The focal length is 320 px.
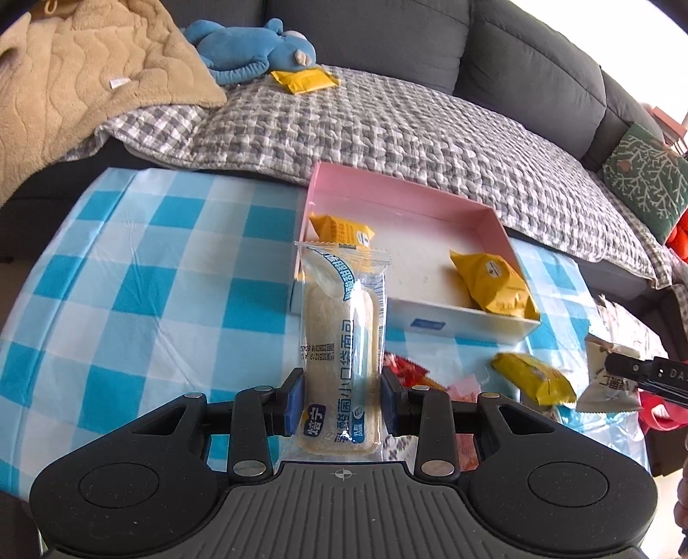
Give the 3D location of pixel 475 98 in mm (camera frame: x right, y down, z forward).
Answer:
(385, -585, 753)

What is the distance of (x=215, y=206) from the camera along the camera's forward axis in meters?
0.340

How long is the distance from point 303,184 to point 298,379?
32.4cm

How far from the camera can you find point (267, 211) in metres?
0.356

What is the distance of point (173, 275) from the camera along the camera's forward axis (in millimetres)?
274

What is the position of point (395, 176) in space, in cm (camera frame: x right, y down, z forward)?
(6.9, -16.5, 41.0)

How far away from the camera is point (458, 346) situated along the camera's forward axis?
29.9 centimetres

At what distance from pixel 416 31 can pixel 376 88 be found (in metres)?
0.266

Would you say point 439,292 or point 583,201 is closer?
point 439,292

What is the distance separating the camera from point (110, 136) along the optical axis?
328mm

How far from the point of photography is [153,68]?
36.9cm

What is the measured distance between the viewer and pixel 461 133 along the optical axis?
49.4cm

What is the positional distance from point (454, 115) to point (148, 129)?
0.586 metres

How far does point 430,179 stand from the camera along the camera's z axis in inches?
16.39

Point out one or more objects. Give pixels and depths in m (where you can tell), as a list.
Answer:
- clear-wrapped bread roll [342,344]
- loose yellow pack [535,379]: 0.242 m
- beige blanket [73,86]
- pink box [400,194]: 0.394 m
- blue plush toy [254,47]: 0.480 m

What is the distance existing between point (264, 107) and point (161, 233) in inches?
10.32

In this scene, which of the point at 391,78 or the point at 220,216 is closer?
the point at 220,216

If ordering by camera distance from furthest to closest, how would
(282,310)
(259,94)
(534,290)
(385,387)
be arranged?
(259,94) → (534,290) → (282,310) → (385,387)
